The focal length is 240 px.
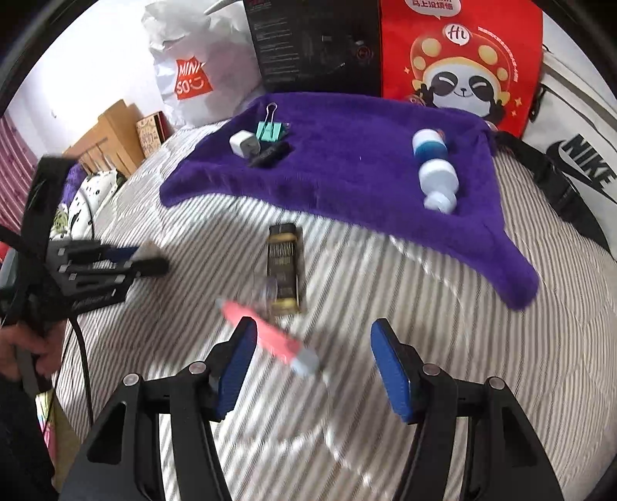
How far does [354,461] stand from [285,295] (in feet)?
0.390

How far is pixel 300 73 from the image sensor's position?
0.297 meters

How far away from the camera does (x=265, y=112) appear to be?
307 mm

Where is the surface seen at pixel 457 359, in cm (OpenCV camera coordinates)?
(9.4, 6.4, 12.5)

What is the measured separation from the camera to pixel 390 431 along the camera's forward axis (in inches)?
4.27

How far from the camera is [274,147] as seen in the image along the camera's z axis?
0.251 m

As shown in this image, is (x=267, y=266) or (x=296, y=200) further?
(x=296, y=200)

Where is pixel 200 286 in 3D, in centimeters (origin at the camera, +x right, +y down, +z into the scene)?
(-9.5, 2.0, 18.3)

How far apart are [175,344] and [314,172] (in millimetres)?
206

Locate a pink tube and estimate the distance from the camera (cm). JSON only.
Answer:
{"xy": [266, 335], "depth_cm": 14.4}

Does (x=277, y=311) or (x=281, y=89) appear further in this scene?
(x=281, y=89)

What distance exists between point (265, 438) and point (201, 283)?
0.133m

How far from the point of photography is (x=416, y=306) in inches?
5.89

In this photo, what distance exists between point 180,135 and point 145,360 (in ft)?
1.491

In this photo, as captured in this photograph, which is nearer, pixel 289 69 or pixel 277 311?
pixel 277 311

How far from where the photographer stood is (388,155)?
232 millimetres

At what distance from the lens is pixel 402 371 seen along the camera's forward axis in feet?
0.243

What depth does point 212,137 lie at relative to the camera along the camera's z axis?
260mm
